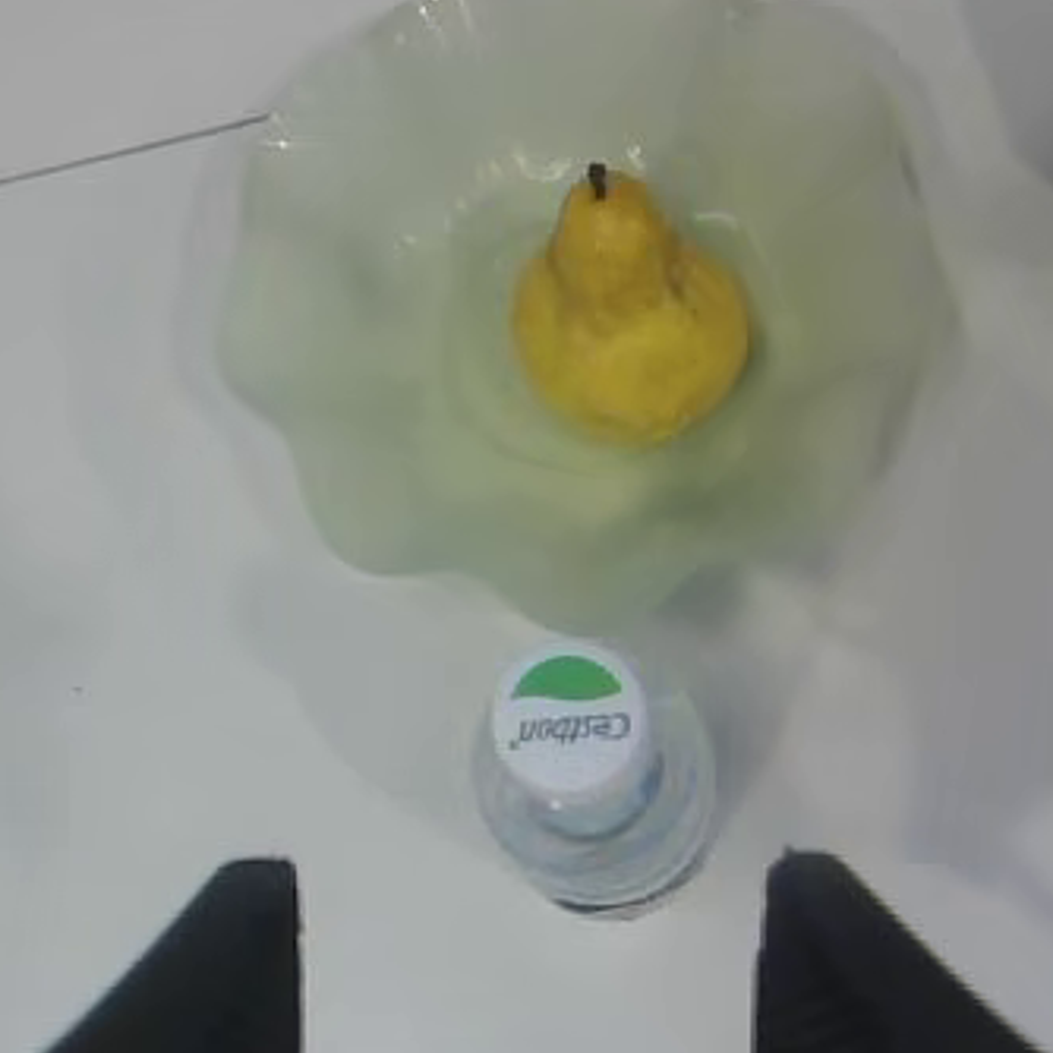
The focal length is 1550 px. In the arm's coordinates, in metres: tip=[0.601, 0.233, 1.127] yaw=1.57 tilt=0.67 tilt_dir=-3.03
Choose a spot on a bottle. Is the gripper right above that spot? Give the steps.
Bottle: pixel (597, 786)
Where the gripper would land: (617, 1020)
Error right in the image ≈ 0.000 m
Error up in the image ≈ 0.042 m
Image right, in the arm's axes = (cos(yaw), sin(yaw)) = (cos(1.57), sin(1.57)) = (0.001, 1.000)
Image up, in the arm's axes = (-sin(yaw), cos(yaw)) = (-1.000, 0.001)
Move = error right × image right + error up × image up = 0.000 × (0.001, 1.000) + 0.042 × (-1.000, 0.001) = (-0.042, 0.000) m
New position = tip + move = (0.601, 0.233) + (-0.042, 0.000) = (0.559, 0.233) m
Length of the move = √((-0.042)² + 0.000²) = 0.042 m
Lined up (within 0.02 m)? 0.042 ≥ 0.02, so no
